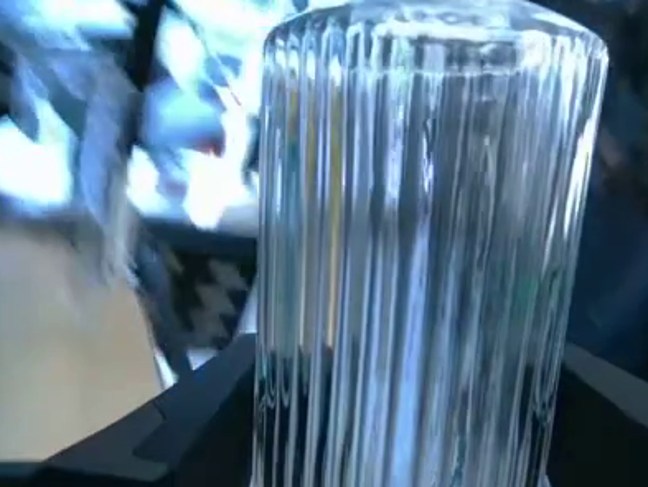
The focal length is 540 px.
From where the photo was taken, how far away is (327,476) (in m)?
0.079

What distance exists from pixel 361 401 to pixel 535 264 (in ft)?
0.102

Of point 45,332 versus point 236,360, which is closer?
point 236,360

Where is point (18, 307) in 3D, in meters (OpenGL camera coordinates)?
(-0.170, -0.036, -0.302)

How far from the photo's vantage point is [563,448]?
0.268 feet

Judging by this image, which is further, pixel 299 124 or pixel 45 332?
pixel 45 332

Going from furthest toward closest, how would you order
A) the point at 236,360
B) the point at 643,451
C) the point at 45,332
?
the point at 45,332 > the point at 236,360 > the point at 643,451

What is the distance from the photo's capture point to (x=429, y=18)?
0.070 m

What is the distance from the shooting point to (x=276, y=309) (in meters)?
0.080

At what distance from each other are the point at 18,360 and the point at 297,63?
0.259 m

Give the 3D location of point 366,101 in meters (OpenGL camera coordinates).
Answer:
(0.006, 0.018, -0.069)

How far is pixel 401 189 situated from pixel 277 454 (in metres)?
0.045

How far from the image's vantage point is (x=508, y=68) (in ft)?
0.218

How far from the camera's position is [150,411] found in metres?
0.071

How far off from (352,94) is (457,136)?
0.048 ft

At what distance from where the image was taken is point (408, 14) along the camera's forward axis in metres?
0.071

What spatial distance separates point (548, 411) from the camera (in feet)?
0.269

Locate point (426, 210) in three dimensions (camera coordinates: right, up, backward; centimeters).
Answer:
(1.4, 0.4, -7.0)

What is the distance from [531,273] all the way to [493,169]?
0.63 inches

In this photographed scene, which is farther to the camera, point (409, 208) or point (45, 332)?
point (45, 332)

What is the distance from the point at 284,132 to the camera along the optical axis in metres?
0.076

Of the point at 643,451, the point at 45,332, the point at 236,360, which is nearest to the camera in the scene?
the point at 643,451
